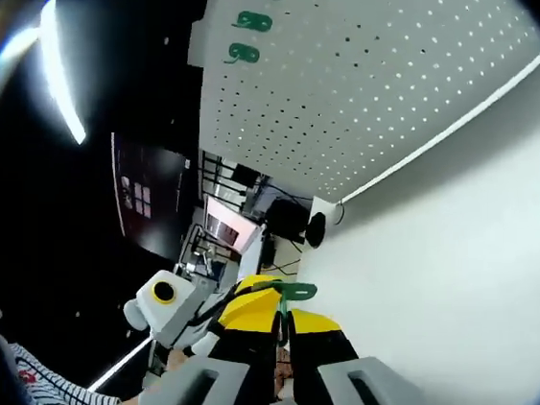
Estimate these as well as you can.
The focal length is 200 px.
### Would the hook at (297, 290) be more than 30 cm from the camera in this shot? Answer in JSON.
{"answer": false}

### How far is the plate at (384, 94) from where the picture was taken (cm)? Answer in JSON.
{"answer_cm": 21.4}

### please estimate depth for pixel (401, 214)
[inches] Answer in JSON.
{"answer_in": 10.9}

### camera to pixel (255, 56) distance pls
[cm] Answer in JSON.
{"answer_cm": 22.2}

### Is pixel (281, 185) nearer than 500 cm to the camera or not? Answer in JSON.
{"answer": true}

